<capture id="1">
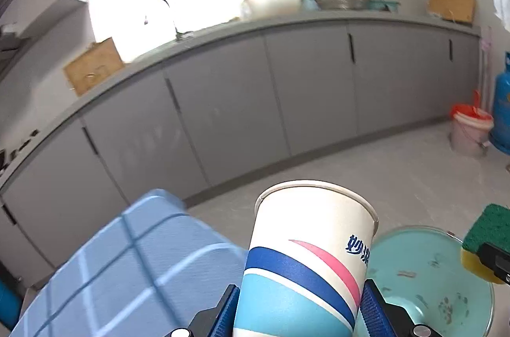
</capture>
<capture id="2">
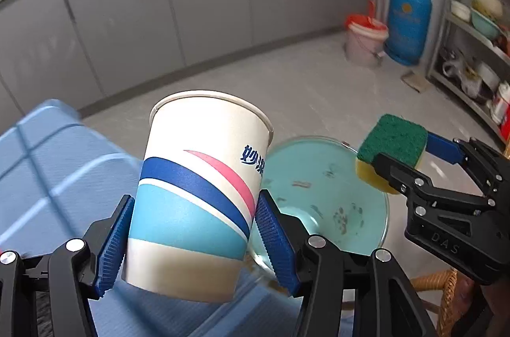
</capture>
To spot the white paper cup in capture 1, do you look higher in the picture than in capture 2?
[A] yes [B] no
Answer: B
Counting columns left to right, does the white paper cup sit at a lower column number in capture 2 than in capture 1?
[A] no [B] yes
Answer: B
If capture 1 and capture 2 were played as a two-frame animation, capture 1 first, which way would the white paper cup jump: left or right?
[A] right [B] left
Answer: B
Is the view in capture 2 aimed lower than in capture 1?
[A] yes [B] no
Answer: A
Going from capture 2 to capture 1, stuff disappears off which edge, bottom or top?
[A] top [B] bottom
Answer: B
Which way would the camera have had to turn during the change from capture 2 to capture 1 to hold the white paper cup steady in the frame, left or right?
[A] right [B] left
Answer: A
